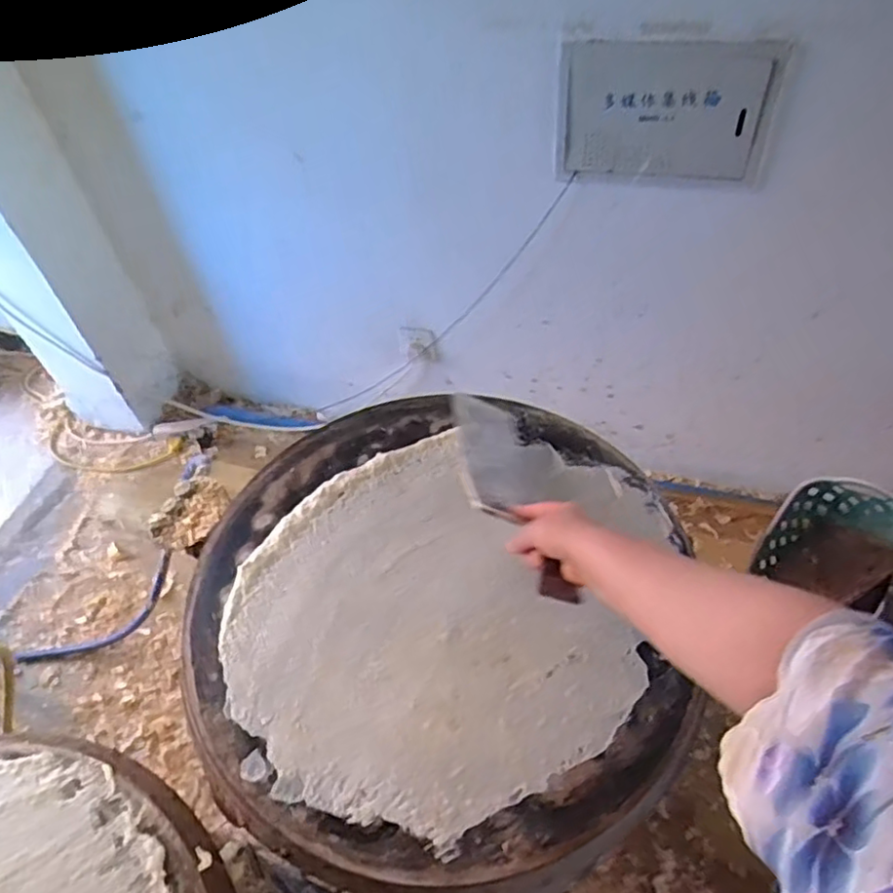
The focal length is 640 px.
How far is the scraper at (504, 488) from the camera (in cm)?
73.2
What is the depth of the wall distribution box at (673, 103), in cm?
99.7
